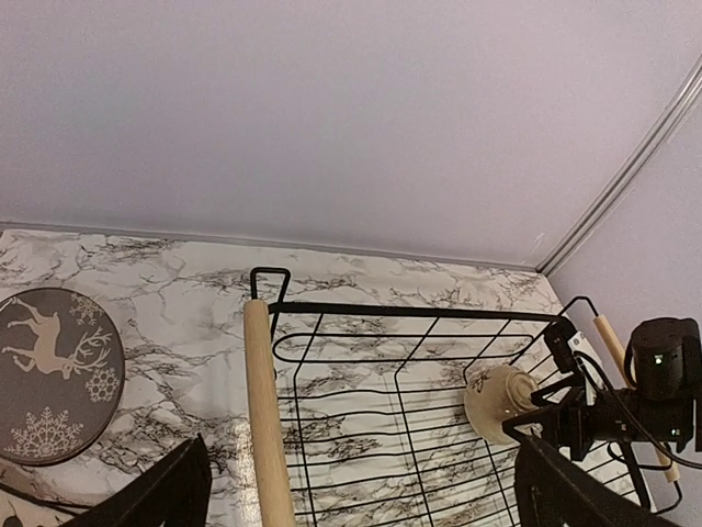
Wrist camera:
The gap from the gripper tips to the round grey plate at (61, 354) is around 405 mm.
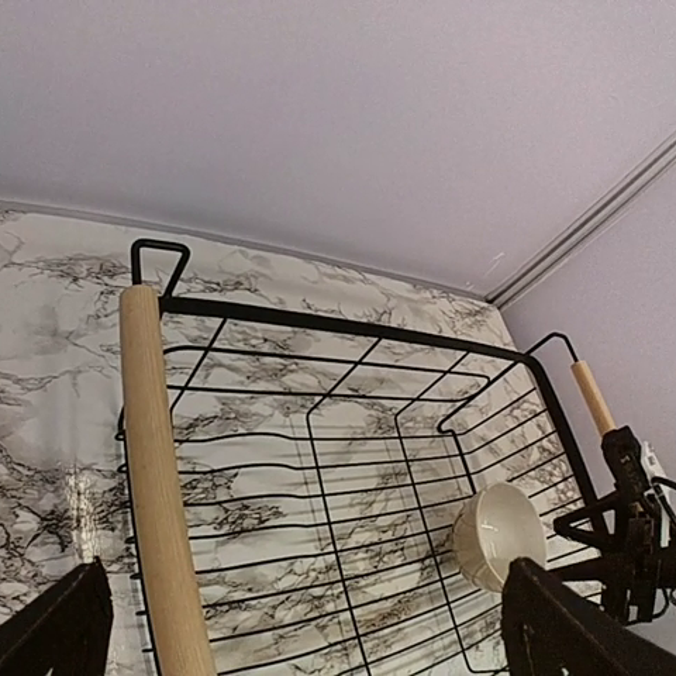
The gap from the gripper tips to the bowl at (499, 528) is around 450 mm.
